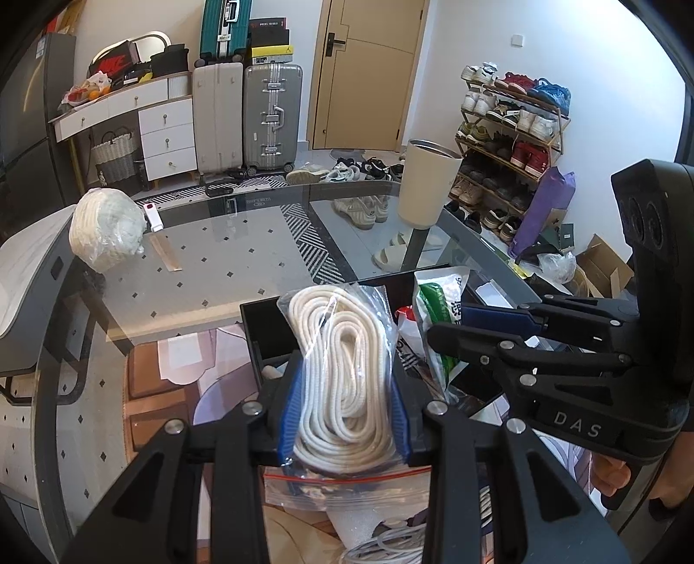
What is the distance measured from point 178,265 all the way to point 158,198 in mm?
1434

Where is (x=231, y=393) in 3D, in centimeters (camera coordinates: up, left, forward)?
(-8.4, 9.0, 18.7)

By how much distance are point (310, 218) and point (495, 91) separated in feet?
5.04

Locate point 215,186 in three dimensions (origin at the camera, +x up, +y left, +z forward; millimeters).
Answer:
(594, 758, 1348)

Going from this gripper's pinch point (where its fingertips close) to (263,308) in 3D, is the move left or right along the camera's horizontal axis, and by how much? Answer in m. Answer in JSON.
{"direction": "left", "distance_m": 0.052}

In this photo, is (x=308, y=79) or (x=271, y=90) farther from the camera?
(x=308, y=79)

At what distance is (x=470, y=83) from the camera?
1.16m

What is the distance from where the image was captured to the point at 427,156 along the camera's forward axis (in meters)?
0.31

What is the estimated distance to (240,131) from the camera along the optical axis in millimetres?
1289

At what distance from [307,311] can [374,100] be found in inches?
94.05

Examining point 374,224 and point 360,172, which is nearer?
point 374,224

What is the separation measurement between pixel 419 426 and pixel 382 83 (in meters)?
2.47

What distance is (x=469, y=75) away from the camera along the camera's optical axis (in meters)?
1.11

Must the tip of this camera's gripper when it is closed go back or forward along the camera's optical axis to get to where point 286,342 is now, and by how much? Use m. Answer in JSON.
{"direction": "forward", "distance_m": 0.066}

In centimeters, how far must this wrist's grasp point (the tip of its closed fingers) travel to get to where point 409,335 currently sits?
8.9

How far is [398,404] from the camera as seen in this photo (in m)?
0.08

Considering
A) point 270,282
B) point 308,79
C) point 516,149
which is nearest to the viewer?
point 270,282

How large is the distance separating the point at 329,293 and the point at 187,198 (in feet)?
5.01

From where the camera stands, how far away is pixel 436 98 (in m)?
1.73

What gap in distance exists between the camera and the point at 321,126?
6.212ft

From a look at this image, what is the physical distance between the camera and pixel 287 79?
3.745 ft

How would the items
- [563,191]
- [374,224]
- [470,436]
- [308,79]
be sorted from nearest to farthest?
[470,436]
[374,224]
[563,191]
[308,79]

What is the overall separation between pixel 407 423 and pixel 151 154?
1779 millimetres

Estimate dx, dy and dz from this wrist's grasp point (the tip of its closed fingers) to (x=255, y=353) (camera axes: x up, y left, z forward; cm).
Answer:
(-0.4, 5.3, 1.7)

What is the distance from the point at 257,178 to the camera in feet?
4.86

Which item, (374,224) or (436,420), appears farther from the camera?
(374,224)

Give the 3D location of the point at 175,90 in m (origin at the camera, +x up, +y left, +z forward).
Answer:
(1.103, 0.950, 0.939)
